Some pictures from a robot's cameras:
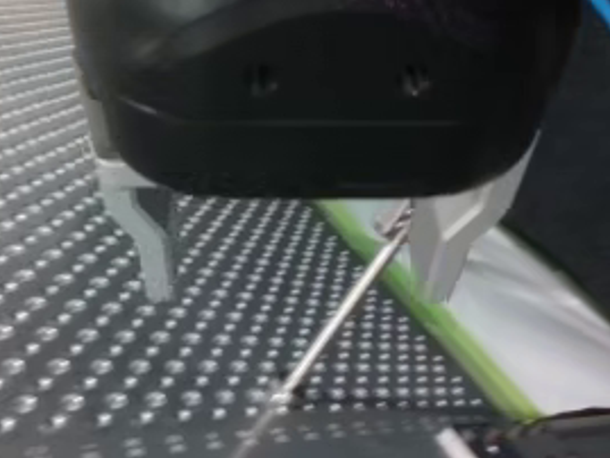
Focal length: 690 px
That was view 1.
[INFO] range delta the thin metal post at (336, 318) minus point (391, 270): -25.5 centimetres
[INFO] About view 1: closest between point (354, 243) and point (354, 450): point (354, 450)
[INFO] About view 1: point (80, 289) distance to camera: 33.4 centimetres
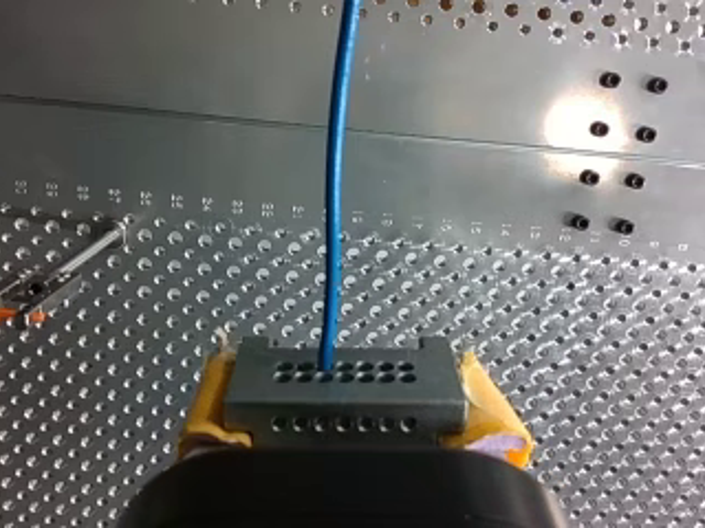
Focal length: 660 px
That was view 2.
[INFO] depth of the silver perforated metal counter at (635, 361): 47.7 centimetres
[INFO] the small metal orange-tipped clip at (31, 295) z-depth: 31.5 centimetres
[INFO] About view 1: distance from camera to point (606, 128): 92.4 centimetres
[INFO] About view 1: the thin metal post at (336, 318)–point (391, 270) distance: 26.1 centimetres
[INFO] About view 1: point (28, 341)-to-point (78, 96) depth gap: 26.3 centimetres
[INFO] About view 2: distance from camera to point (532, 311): 46.5 centimetres
